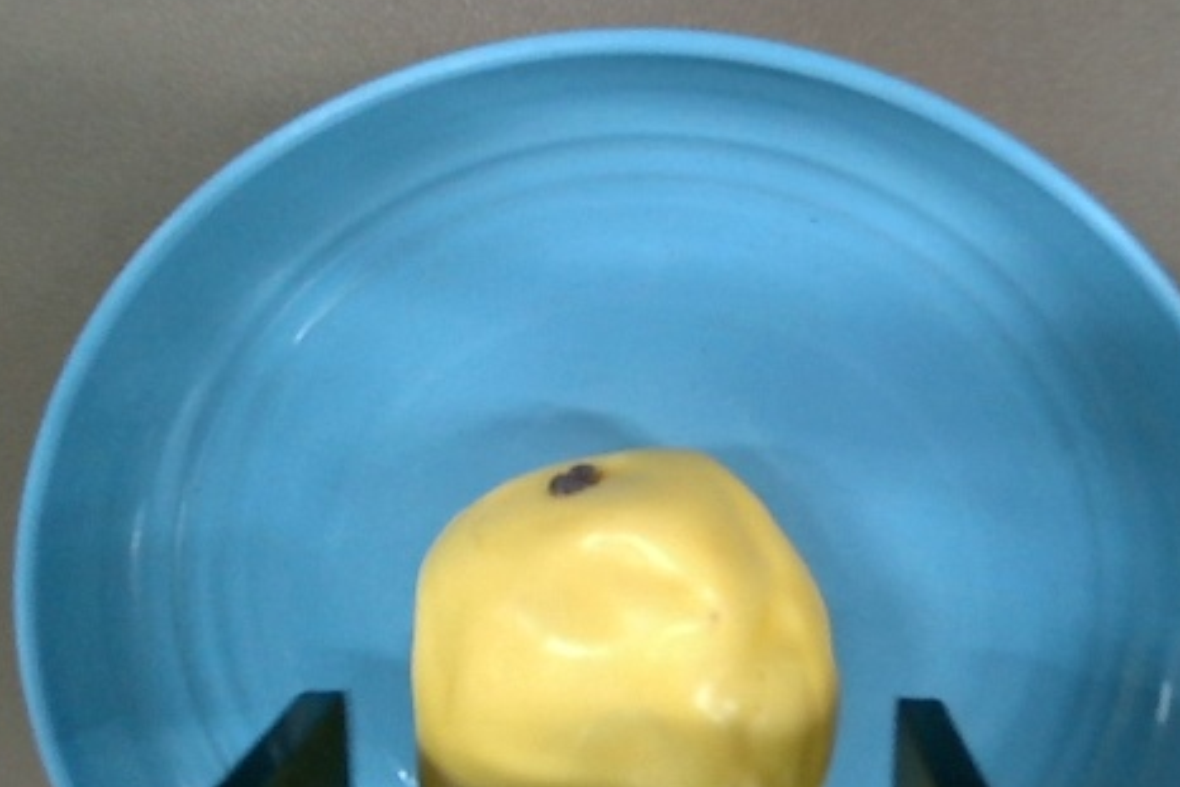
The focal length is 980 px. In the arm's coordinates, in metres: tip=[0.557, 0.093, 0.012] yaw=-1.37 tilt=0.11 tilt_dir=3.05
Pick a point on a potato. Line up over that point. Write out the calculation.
Potato: at (626, 709)
Where the gripper would land: (630, 724)
Offset right in the picture ≈ 0.004 m
Offset up in the picture ≈ 0.023 m
Picture right, in the arm's axes = (cos(yaw), sin(yaw)) = (cos(-1.37), sin(-1.37)) = (0.199, -0.980)
Picture up, in the arm's axes = (-sin(yaw), cos(yaw)) = (0.980, 0.199)
Move = offset right · picture right + offset up · picture up = 0.004 · (0.199, -0.980) + 0.023 · (0.980, 0.199) = (0.023, 0.001) m
New position = tip + move = (0.557, 0.093) + (0.023, 0.001) = (0.580, 0.094) m
Length of the move = √(0.023² + 0.001²) = 0.023 m
Lined up to begin with (within 0.02 m)? 0.023 ≥ 0.02, so no
